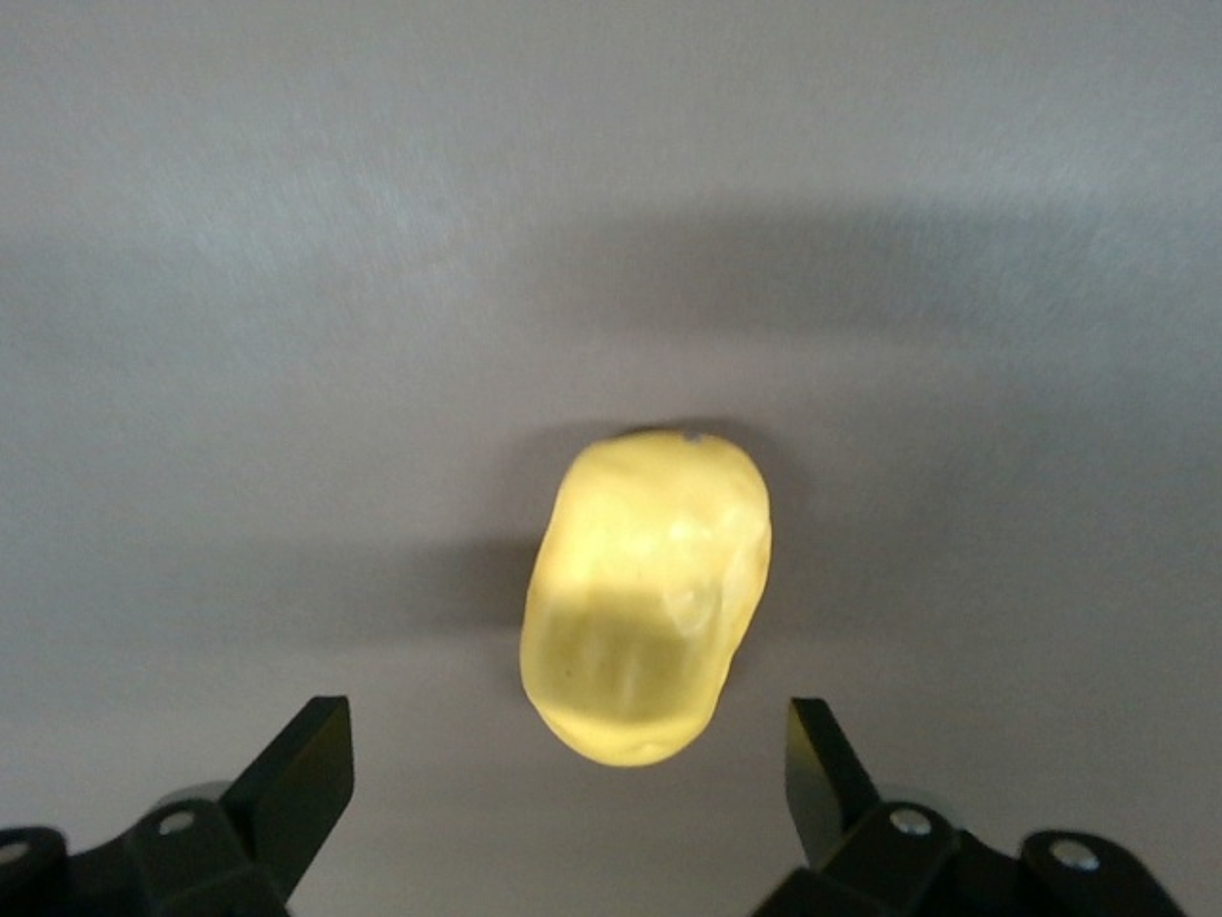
The breadth of the lumpy yellow-tan potato is about five centimetres.
Physically, the lumpy yellow-tan potato is about nine centimetres in length.
